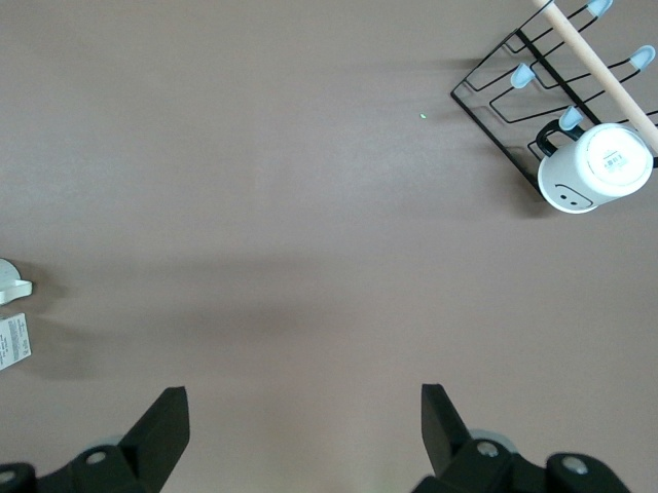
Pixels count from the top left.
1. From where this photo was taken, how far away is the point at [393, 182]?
23.8 in
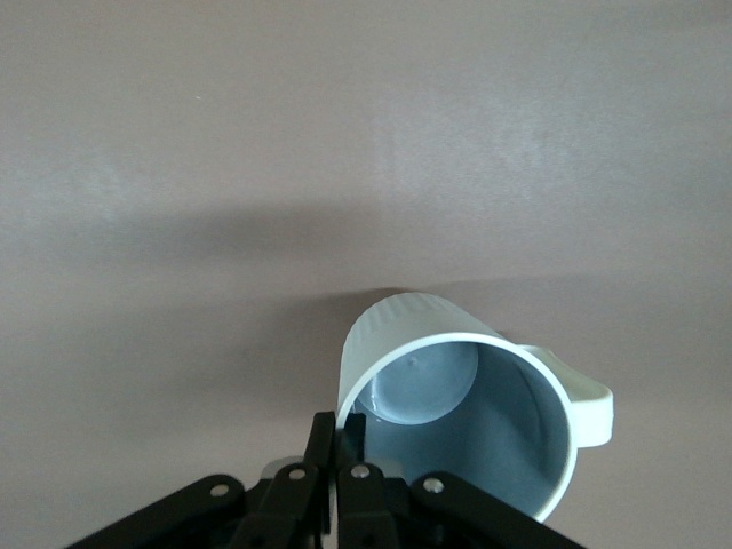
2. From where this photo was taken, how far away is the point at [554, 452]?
6.2 in
